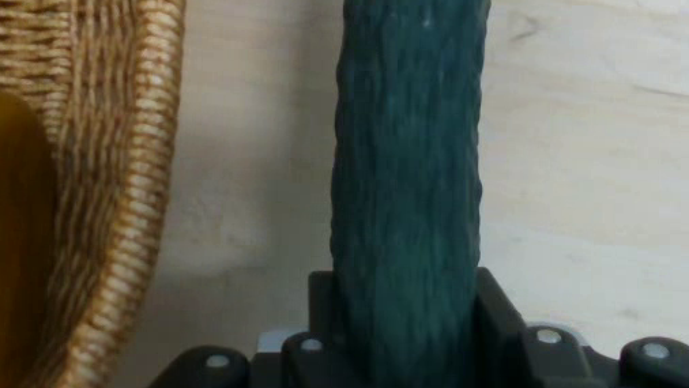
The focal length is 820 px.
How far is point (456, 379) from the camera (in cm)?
16.4
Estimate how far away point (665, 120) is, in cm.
24.9
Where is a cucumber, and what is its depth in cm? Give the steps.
Pixel: (414, 142)
Endpoints: (334, 166), (478, 170)
Size in pixels = √((478 − 334)² + (170 − 166)²) = 144 px
True size ≈ 3.0 cm
Distance = focal length × true size / size in pixels = 820 × 3.0 / 144 = 17.1 cm
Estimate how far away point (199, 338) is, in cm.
24.4
